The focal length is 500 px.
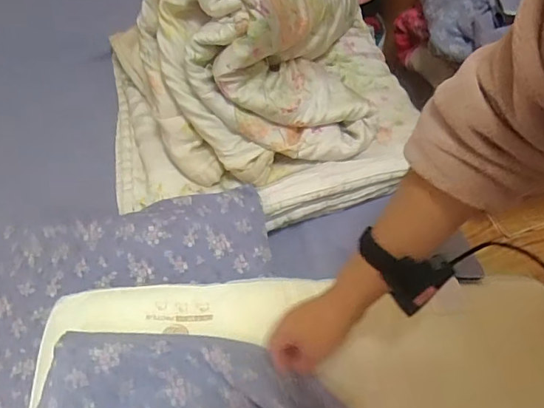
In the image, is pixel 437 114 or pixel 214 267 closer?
pixel 437 114

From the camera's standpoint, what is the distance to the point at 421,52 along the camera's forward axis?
1127 mm

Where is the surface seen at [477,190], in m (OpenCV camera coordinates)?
(0.167, -0.012, 0.412)

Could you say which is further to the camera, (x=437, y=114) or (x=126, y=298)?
(x=126, y=298)

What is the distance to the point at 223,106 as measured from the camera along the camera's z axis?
71.9 centimetres

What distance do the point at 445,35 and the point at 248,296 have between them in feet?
2.165

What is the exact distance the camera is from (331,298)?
0.516 meters

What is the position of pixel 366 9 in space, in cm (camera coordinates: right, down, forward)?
(25.1, -51.4, 128.5)

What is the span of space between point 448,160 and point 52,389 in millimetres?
475

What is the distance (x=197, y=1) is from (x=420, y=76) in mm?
704

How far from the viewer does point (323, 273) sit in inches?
34.55

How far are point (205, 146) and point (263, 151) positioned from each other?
9.6 cm

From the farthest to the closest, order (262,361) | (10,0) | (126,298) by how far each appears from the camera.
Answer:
(10,0), (126,298), (262,361)

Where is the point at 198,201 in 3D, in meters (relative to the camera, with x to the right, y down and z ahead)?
(-0.111, -0.005, 0.753)

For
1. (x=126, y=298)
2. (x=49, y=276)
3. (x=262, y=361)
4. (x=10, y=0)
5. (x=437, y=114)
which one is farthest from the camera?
(x=10, y=0)

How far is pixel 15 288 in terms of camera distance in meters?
0.726

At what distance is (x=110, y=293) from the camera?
66.9 cm

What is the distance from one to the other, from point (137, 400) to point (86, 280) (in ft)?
0.711

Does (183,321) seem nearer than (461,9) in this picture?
Yes

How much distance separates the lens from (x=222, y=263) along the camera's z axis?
28.27 inches

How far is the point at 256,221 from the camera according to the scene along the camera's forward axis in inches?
29.02

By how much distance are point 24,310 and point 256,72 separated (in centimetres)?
47.4

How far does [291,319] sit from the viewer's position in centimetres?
54.5
